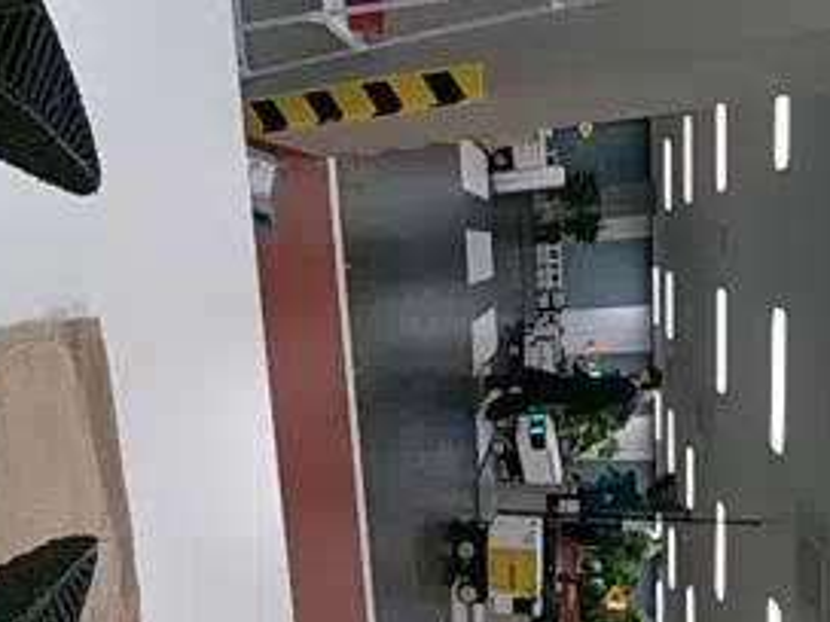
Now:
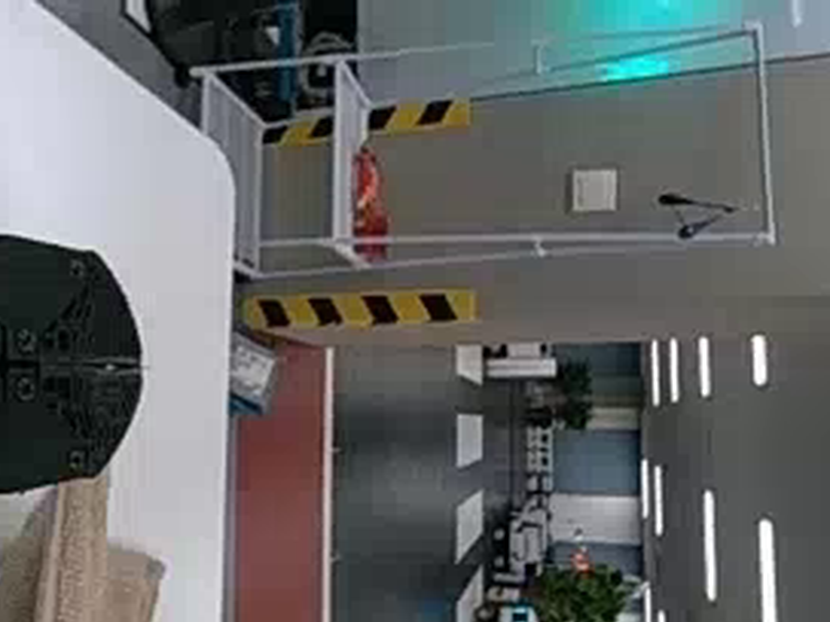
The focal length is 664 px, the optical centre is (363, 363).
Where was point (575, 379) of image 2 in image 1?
[583, 190]
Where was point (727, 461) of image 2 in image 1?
[742, 257]
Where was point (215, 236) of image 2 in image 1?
out of view
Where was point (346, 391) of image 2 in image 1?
[353, 206]
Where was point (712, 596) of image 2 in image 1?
[721, 388]
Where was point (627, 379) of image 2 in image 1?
[637, 186]
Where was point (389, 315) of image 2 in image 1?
[391, 102]
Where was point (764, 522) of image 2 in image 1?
[777, 311]
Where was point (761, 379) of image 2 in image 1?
[782, 162]
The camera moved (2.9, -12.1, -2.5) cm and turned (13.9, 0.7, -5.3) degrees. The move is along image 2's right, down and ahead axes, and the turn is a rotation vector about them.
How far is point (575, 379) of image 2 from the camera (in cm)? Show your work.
Match in image 1: (583, 190)
Lens distortion: small
Corrected for the turn = (583, 190) rotated by (-13.9, -0.7, 5.3) degrees = (575, 375)
Parallax in y = 375 - 379 = -4 px, too small to triangulate
Depth ~ 1501.7 cm
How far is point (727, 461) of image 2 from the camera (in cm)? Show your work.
Match in image 1: (742, 257)
Lens distortion: small
Corrected for the turn = (742, 257) rotated by (-13.9, -0.7, 5.3) degrees = (731, 454)
Parallax in y = 454 - 461 = -7 px, too small to triangulate
Depth ~ 704.4 cm
